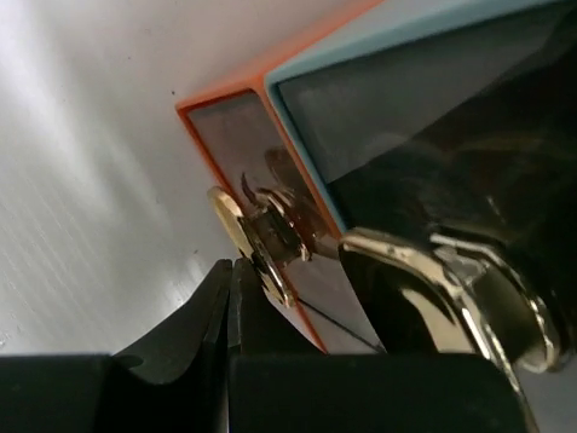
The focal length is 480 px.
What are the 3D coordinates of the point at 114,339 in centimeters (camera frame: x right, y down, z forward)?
(-6.0, 4.2, 16.1)

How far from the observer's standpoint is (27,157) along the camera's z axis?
14.1 cm

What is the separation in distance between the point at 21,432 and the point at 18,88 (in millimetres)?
136

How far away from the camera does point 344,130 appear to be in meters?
0.082

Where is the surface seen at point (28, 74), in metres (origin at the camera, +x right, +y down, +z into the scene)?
(-0.079, -0.043, 0.138)

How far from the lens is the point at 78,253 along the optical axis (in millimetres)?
152

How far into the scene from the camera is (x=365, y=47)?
68 millimetres

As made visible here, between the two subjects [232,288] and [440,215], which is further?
[232,288]

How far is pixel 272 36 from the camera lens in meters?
0.171

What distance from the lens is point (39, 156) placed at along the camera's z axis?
142 millimetres

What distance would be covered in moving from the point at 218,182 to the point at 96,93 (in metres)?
0.050

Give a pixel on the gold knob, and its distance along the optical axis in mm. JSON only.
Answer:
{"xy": [247, 226], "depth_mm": 130}

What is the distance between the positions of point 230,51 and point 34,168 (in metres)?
0.076

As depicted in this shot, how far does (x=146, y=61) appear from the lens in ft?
0.501

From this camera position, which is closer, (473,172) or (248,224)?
(473,172)

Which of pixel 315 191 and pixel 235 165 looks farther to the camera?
pixel 235 165

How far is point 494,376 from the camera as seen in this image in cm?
3.4

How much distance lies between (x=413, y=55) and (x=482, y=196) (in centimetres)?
2.2
